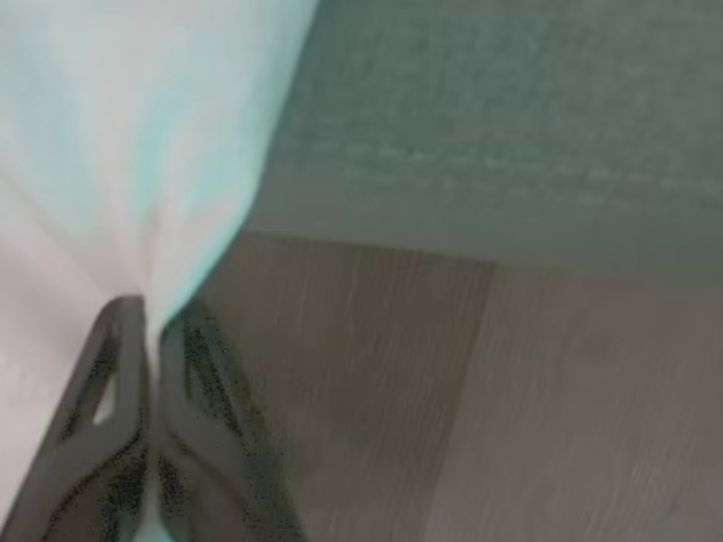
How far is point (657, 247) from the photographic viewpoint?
155 mm

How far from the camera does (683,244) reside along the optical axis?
0.155 m

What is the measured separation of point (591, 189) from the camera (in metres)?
0.148

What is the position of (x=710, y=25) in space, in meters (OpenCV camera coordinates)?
(0.052, -0.038, 0.137)

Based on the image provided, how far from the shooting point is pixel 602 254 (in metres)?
0.154

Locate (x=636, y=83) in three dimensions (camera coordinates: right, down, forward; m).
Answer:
(0.043, -0.030, 0.140)

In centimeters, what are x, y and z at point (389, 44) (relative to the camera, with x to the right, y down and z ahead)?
(0.5, -3.7, 13.6)

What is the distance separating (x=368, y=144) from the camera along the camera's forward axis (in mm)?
144

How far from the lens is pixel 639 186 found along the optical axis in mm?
148

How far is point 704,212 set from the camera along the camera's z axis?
0.495 ft

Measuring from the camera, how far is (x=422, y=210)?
0.150m

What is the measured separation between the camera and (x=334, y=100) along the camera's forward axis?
14.0 cm
